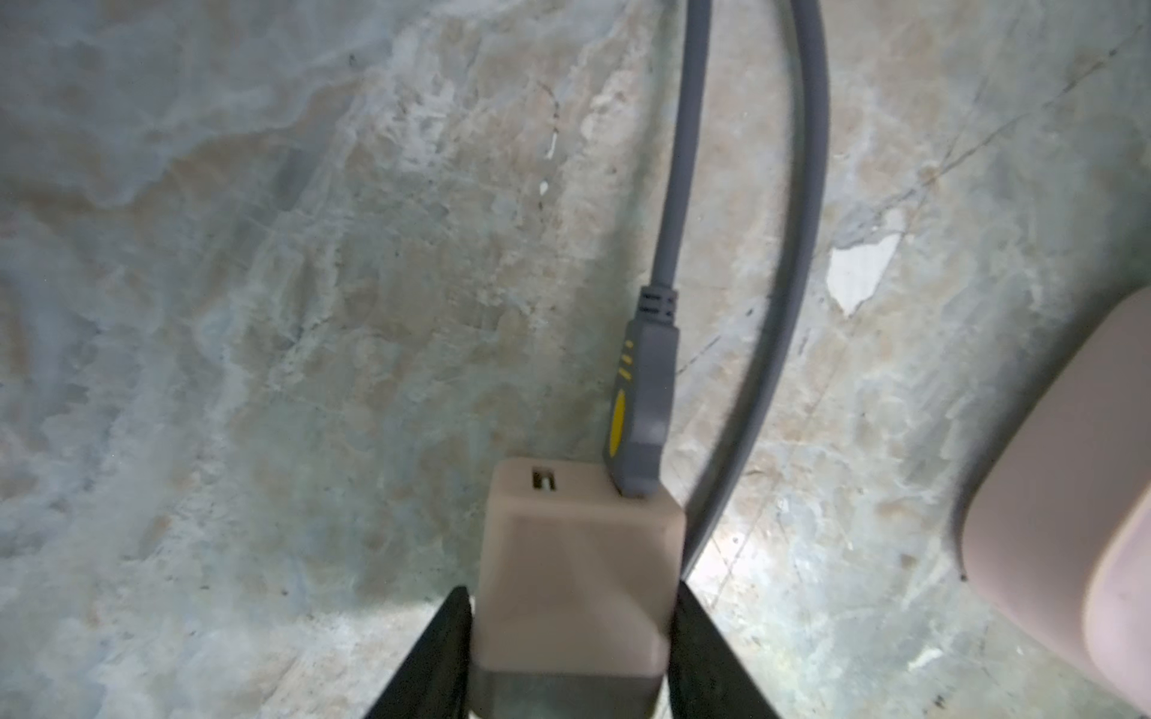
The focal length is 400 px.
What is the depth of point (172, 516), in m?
0.097
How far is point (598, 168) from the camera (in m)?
0.093
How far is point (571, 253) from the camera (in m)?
0.095
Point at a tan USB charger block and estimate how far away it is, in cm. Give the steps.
Location: (581, 555)
Edges: (481, 561), (676, 585)
Size in pixels = √((676 - 481)² + (585 - 561)²) = 196 px
Real size ≈ 3.9 cm
Distance = focal length × real size / size in pixels = 400 × 3.9 / 196 = 8.0 cm
